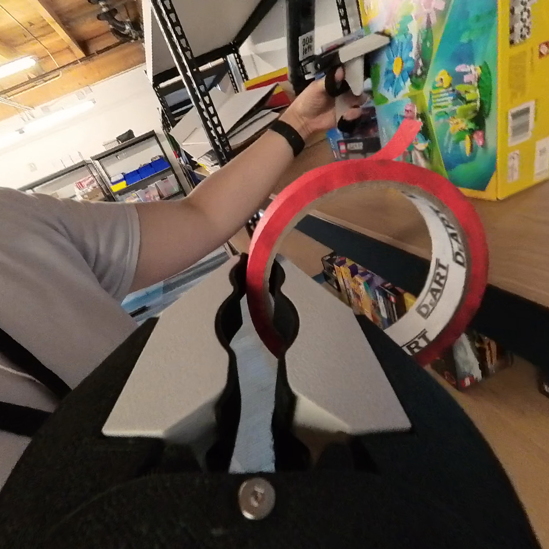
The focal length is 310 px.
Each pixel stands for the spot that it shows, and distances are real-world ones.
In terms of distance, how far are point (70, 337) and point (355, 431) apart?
0.303 metres

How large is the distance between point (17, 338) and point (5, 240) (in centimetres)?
11.0

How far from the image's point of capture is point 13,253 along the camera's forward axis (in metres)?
0.289

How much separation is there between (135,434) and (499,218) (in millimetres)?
335

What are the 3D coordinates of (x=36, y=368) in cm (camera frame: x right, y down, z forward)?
(-18.8, 7.4, 23.4)

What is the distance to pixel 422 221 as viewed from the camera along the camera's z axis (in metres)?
0.336

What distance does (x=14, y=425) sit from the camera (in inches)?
7.82

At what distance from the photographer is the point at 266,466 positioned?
4.620ft

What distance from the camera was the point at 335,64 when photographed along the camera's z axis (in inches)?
16.35

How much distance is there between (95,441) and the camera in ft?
0.197

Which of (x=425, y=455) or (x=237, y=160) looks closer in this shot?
(x=425, y=455)

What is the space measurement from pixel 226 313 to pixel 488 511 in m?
0.074

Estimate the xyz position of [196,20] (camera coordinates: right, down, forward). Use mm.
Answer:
(-338, -1084, 1344)

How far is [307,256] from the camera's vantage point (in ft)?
5.234

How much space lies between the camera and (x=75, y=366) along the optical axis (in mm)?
267

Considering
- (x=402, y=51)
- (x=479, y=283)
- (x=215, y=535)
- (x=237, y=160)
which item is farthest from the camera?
(x=237, y=160)

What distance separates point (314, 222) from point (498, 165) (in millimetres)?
254

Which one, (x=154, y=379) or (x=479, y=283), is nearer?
(x=154, y=379)

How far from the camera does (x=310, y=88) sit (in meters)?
0.479

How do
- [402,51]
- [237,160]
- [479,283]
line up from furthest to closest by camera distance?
[237,160] > [402,51] > [479,283]

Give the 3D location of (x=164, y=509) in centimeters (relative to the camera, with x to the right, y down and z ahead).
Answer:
(-1.7, 3.7, 4.7)

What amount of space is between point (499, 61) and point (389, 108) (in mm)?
144
